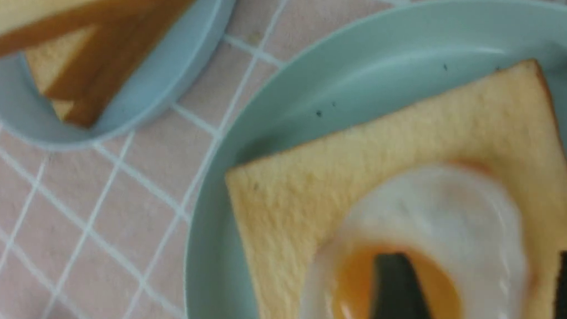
more remote of the spot at (566, 60) and the spot at (131, 219):
the spot at (131, 219)
the spot at (140, 99) camera distance:
9.7 inches
the spot at (72, 43) depth estimate:
8.8 inches
measured distance the spot at (140, 99) to the spot at (248, 244):
3.8 inches
viewer distance to the spot at (248, 244):
7.8 inches
the spot at (54, 14)–the spot at (309, 212) distance:
5.3 inches
the spot at (309, 212) observed depth:
7.3 inches
